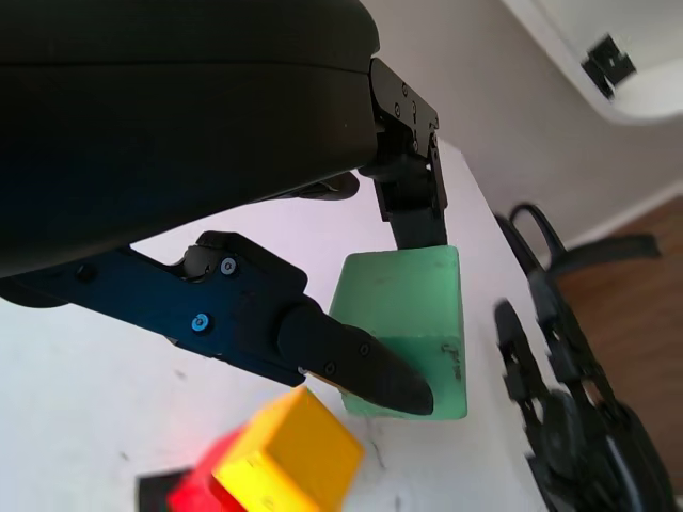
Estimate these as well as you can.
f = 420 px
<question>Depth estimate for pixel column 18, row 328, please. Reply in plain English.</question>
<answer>That's 24.9 cm.</answer>
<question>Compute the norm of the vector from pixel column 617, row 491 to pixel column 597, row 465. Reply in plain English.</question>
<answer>Just about 1.6 cm.</answer>
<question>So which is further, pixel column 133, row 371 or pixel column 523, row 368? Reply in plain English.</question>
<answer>Pixel column 523, row 368 is further.</answer>
